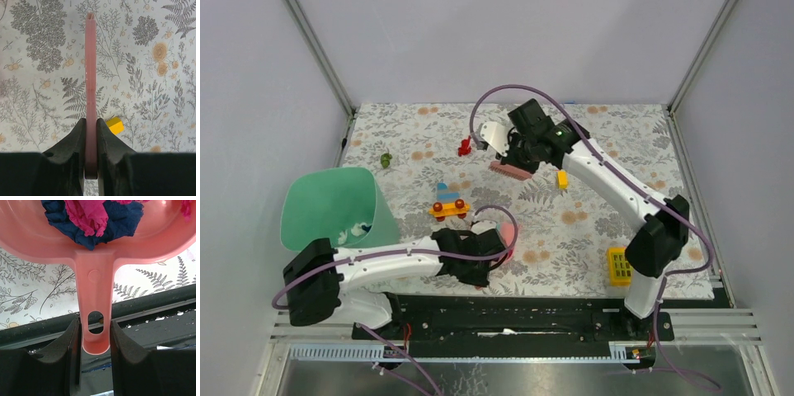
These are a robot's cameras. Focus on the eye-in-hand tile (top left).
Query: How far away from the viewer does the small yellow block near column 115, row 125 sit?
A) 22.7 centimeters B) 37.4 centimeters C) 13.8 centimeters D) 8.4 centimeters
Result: B
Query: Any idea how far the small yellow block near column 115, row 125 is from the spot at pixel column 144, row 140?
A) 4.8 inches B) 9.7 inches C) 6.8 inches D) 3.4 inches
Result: A
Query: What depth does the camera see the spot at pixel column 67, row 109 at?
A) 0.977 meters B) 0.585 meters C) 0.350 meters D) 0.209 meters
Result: C
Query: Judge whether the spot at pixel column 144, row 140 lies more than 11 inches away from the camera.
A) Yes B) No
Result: A
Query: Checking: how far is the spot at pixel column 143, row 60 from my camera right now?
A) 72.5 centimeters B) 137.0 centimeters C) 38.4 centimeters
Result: C
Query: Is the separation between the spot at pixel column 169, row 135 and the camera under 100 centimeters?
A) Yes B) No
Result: A
